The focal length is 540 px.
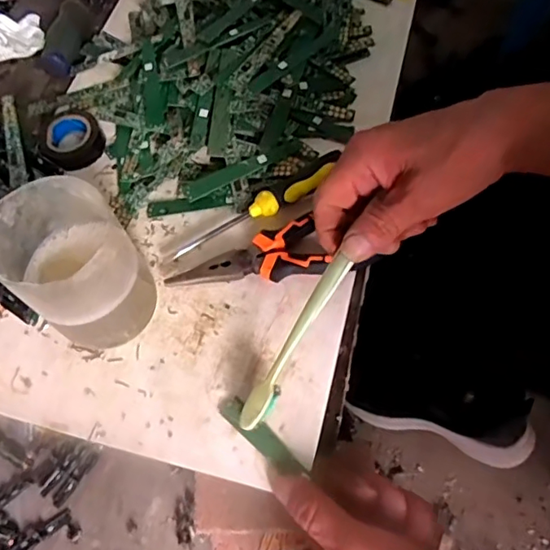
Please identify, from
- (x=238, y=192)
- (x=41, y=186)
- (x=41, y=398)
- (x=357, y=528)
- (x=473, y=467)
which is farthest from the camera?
(x=473, y=467)

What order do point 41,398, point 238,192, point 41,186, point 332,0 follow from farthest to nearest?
point 332,0 > point 238,192 > point 41,398 > point 41,186

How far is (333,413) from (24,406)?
0.672 ft

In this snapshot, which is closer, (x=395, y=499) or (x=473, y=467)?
(x=395, y=499)

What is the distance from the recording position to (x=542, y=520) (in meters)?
0.680

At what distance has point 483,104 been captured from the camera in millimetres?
301

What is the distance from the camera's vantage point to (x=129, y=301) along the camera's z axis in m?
0.353

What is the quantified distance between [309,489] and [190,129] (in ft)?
0.944

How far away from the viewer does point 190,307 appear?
14.97 inches

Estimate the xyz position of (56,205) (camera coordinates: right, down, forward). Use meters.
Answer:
(-0.136, -0.043, 0.329)

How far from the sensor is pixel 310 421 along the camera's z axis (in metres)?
0.336

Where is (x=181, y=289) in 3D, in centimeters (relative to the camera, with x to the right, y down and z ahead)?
(-6.8, 1.0, 38.7)

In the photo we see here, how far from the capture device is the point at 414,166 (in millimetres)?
305

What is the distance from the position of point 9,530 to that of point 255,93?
66.5 centimetres

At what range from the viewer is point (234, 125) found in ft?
1.448

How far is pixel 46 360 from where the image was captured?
366mm

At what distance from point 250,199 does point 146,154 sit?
10.0cm

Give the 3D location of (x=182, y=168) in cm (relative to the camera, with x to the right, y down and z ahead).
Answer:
(-7.5, -8.6, 43.5)

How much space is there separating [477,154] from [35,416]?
1.029 feet

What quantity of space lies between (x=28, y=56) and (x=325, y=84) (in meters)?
0.295

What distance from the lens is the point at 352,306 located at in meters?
0.381

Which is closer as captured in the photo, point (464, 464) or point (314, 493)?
point (314, 493)

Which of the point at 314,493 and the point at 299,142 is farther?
the point at 299,142
